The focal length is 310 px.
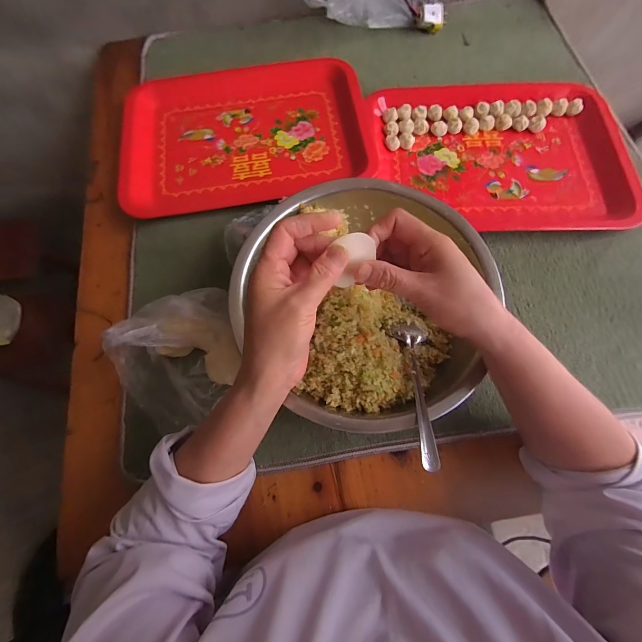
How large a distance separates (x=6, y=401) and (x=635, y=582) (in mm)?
1553

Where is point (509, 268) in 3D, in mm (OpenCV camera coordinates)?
(252, -70, 413)

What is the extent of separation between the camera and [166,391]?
0.369 metres

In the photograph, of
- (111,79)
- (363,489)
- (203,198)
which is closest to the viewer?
(363,489)

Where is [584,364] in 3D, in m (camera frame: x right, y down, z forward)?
(0.321, 0.053, 0.376)

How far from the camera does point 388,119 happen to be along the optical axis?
49.1cm

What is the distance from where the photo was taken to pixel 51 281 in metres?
0.761

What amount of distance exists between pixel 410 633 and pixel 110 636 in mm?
185

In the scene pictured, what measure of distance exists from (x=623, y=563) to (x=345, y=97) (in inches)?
24.47

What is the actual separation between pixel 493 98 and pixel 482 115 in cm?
3.0

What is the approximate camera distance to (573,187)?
45.2 cm

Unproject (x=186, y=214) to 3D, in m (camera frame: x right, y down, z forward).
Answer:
(-0.194, -0.154, 0.447)

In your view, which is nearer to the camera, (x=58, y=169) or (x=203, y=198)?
(x=203, y=198)

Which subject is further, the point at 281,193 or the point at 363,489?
the point at 281,193

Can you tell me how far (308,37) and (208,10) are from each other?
183mm

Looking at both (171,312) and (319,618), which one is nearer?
(319,618)

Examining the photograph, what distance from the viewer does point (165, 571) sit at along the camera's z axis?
8.85 inches

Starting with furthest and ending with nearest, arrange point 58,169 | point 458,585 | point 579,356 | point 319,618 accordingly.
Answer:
point 58,169
point 579,356
point 458,585
point 319,618

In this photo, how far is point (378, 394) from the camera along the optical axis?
0.302 meters

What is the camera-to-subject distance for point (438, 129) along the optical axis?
0.483m

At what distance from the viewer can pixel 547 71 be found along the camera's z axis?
1.744 ft

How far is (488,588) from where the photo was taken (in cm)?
22.2

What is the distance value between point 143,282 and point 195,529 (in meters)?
0.305
